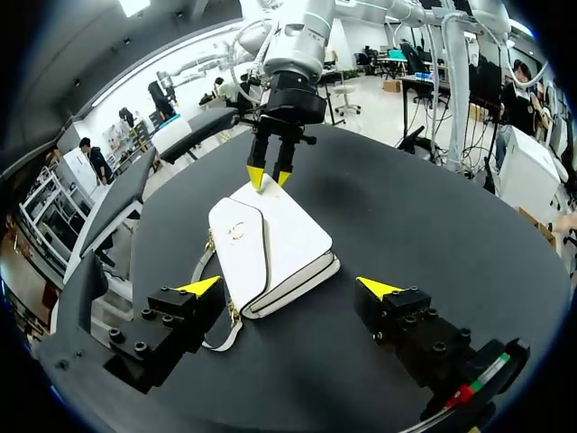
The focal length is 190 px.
### Compute the depth of the bag @ x=270, y=244 in camera coordinates. Use millimetres.
228

### Where along the depth axis is pixel x=380, y=70, counting from the camera? Use millimetres.
3786

### In this picture, how far from the camera is the small metal clasp @ x=235, y=232? Use millimetres.
259

### Estimate how far from the lens the strap @ x=235, y=331 is. Use millimetres.
214

### How far is it from the small metal clasp @ x=235, y=232 over to the strap @ x=235, y=331? Use millimetres.
139

### distance the bag @ x=270, y=244 and pixel x=429, y=252
Use millimetres.
219

### what is distance of pixel x=296, y=190 to the camera
Use millimetres.
378

### Which one's nearer, pixel x=270, y=211 or pixel x=352, y=72?
pixel x=270, y=211

